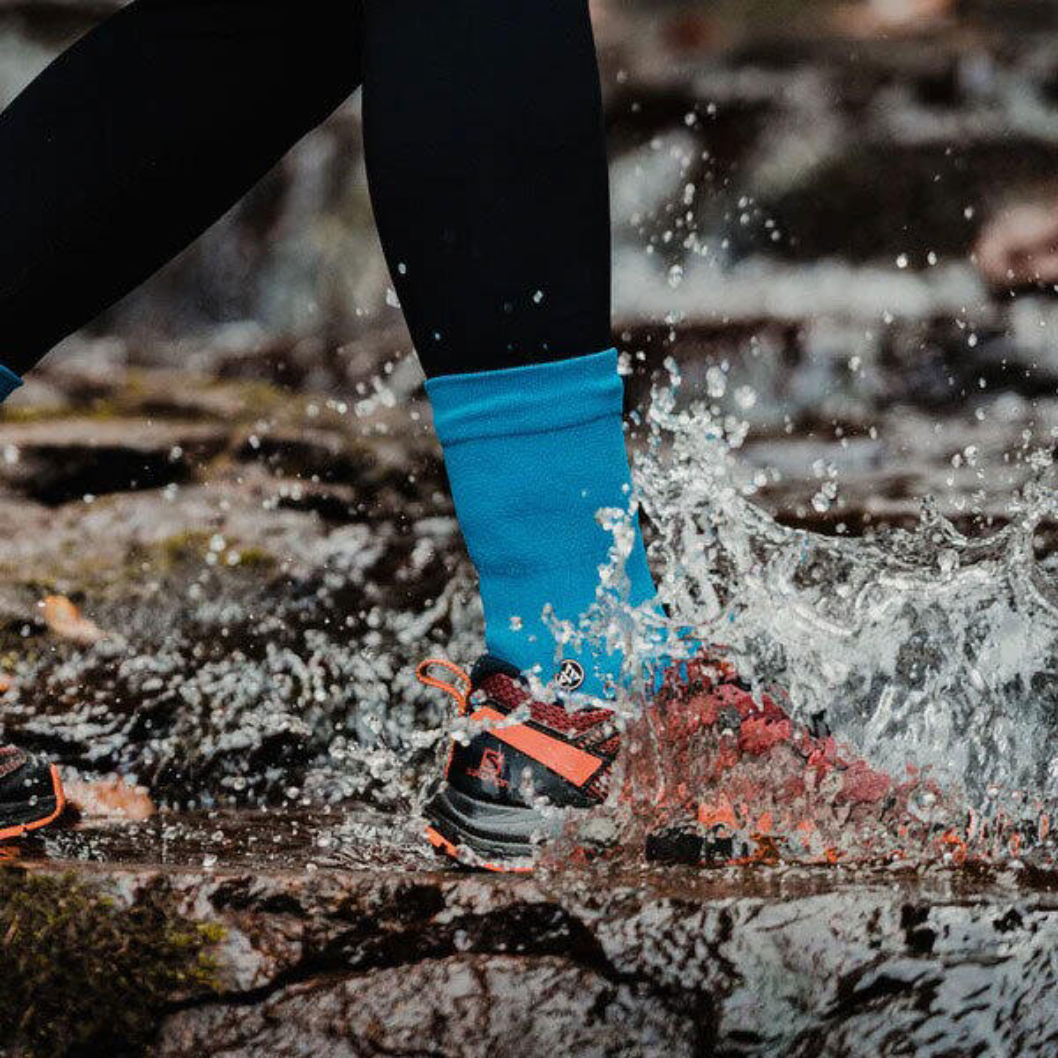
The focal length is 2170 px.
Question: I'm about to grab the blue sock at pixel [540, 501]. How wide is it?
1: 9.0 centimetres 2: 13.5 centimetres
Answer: 1

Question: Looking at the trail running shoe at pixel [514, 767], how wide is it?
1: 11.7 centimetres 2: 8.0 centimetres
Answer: 1

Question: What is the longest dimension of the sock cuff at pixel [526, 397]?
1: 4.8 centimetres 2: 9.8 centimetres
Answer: 2

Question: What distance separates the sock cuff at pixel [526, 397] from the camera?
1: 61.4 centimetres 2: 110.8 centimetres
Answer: 2

